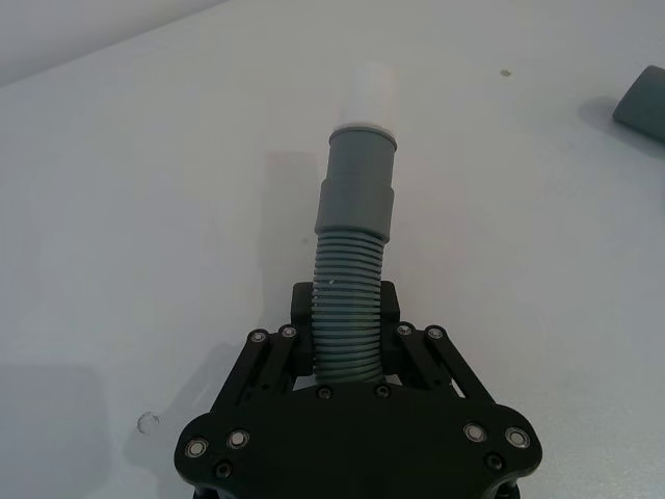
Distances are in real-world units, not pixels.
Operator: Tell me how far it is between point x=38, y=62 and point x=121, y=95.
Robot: 6.4 cm
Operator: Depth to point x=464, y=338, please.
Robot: 18.2 cm
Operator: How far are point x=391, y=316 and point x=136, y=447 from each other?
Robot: 10.4 cm
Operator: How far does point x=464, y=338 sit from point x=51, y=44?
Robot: 30.6 cm
